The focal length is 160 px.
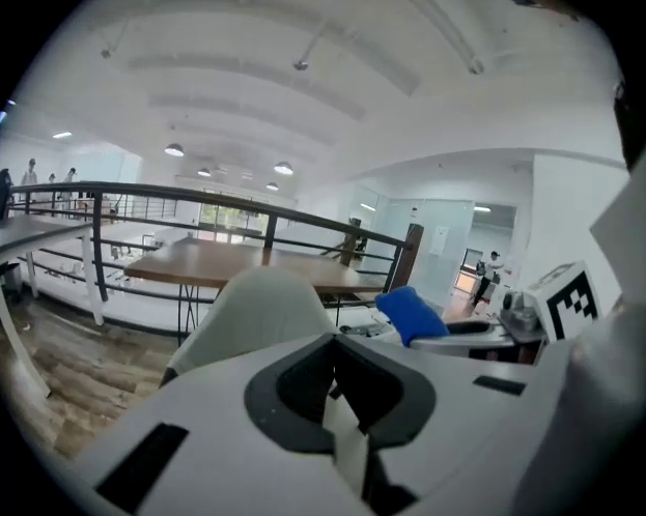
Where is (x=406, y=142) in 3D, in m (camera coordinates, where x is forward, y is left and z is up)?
(1.792, -1.197, 1.683)

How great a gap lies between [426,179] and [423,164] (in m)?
2.07

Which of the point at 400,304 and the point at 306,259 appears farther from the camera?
the point at 306,259

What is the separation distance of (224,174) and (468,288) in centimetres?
842.3

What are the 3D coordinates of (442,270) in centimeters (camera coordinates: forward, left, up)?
(290.3, -259.7, -28.1)

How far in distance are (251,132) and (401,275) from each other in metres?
5.15

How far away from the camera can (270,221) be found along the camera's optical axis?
3.408 feet

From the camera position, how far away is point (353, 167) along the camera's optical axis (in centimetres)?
301.0

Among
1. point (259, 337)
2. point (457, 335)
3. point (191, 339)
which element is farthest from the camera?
point (259, 337)

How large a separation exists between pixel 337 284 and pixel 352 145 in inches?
146.56

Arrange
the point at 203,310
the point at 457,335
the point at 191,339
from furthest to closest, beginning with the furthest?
the point at 203,310
the point at 191,339
the point at 457,335

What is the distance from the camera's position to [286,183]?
18.832 ft

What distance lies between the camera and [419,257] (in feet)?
11.27

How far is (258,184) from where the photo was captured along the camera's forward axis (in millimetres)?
5729

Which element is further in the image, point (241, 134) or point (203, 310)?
point (241, 134)

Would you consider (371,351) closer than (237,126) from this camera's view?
Yes

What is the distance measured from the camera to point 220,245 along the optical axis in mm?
804

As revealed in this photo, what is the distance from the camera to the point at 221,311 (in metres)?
0.36

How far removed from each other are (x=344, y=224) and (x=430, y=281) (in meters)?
3.02

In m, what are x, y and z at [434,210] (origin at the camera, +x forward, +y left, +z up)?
(3.172, -2.666, 1.141)

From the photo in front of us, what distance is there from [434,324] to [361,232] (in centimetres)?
128.5

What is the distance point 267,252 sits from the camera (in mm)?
909

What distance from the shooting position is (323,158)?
452.2 cm
